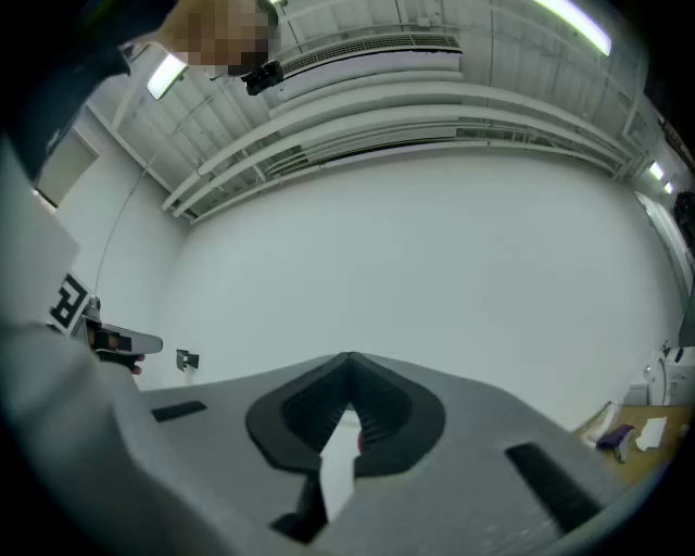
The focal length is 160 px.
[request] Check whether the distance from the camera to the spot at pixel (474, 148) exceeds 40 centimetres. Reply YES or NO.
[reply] YES
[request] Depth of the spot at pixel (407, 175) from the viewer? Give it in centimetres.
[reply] 93.3 centimetres
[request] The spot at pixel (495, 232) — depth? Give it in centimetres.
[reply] 63.0 centimetres
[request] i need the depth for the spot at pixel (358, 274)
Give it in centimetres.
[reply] 73.9 centimetres
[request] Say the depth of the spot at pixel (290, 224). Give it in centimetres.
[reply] 102.1 centimetres
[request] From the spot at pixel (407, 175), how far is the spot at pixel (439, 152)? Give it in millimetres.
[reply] 401 millimetres
